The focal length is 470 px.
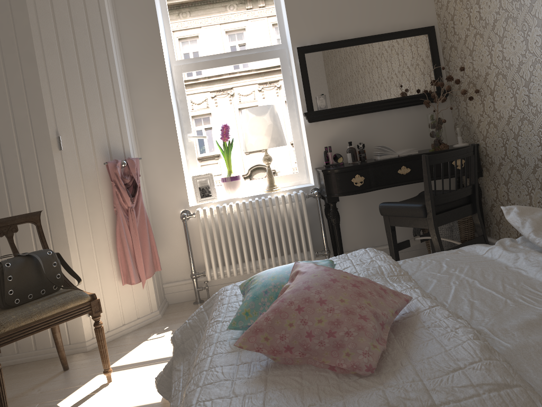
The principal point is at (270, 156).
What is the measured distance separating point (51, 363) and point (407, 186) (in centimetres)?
265

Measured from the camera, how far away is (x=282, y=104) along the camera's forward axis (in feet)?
12.3

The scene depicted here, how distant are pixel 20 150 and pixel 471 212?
2699mm

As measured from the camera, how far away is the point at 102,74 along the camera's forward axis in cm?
309

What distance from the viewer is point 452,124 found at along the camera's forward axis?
356 cm

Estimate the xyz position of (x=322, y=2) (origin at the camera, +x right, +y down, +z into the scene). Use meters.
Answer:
(0.39, -1.16, 3.51)

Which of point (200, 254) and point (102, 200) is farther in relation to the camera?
point (200, 254)

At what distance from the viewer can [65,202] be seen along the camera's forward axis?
2827 mm

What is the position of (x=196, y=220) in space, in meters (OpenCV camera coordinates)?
(-0.56, 0.48, 3.49)

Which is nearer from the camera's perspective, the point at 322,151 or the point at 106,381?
the point at 106,381

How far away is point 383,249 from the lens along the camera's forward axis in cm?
354

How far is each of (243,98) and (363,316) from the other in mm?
2800

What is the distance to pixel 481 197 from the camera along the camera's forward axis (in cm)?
325

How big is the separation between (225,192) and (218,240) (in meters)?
0.38

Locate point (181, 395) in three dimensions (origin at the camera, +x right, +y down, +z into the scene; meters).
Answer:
(-0.30, 0.80, 1.57)

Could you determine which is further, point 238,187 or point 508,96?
point 238,187

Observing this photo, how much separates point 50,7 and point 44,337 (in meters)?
2.01

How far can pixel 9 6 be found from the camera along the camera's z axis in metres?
2.79

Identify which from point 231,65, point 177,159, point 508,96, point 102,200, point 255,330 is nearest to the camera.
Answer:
point 255,330

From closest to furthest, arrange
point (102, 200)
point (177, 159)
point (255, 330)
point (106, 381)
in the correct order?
point (255, 330) → point (106, 381) → point (102, 200) → point (177, 159)

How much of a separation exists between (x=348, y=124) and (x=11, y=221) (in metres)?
2.31

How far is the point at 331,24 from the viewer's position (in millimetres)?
3513

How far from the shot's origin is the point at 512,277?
1.53m
